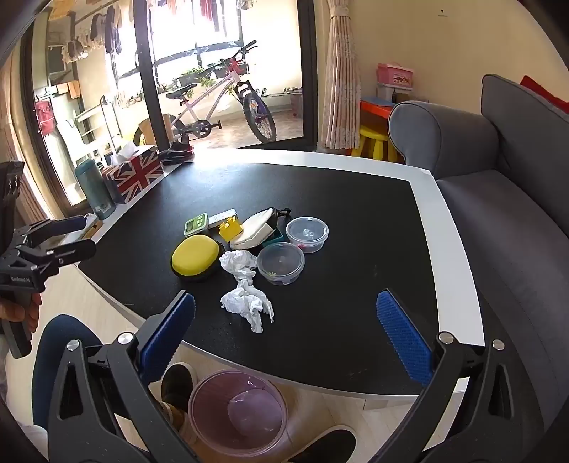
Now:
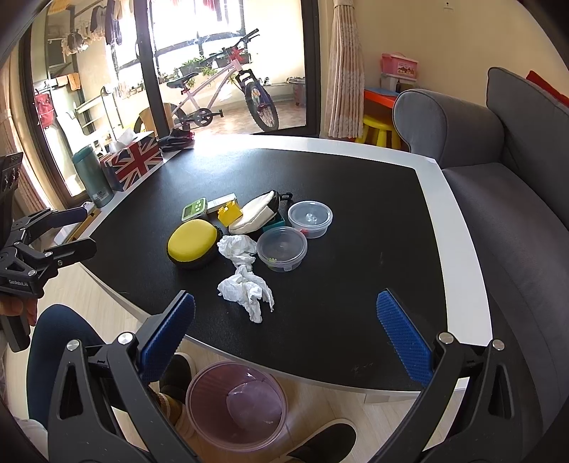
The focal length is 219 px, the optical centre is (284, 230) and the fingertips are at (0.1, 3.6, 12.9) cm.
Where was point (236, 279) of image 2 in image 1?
[238, 292]
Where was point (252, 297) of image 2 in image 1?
[253, 309]
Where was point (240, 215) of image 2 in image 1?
[241, 231]
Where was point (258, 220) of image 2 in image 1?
[257, 236]
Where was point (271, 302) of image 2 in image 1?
[271, 314]
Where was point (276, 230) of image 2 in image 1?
[275, 245]
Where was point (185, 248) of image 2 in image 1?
[188, 263]
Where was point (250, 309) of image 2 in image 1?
[252, 320]
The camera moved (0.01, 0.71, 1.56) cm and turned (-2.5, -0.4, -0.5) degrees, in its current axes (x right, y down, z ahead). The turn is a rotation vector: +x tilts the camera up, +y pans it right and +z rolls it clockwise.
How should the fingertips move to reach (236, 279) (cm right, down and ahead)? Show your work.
Same point in image 1: (238, 292)
Lens distortion: small
With the camera's turn undone = (238, 292) rotated by (2.5, 0.4, 0.5) degrees = (240, 281)
Parallax in x = 240 - 236 = 4 px, too small to triangulate
Estimated depth: about 21.7 cm
Right of the camera: about -4.9 cm
Down from the camera: about 4.9 cm
Offset = (right, down, depth) - fingertips = (-4.9, 4.9, 21.7) - (0.1, 3.6, 12.9) = (-5.0, 1.3, 8.8) cm
Between the fingers? no
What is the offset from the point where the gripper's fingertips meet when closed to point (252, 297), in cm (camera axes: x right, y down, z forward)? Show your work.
Same point in image 1: (253, 309)
Lens distortion: small
With the camera's turn undone = (253, 309) rotated by (2.5, 0.4, 0.5) degrees = (254, 298)
Parallax in x = 254 - 252 = 2 px, too small to triangulate
Estimated depth: about 20.4 cm
Right of the camera: about -3.1 cm
Down from the camera: about 6.5 cm
Offset = (right, down, depth) - fingertips = (-3.1, 6.5, 20.4) - (0.1, 3.6, 12.9) = (-3.2, 2.9, 7.5) cm
Between the fingers? no
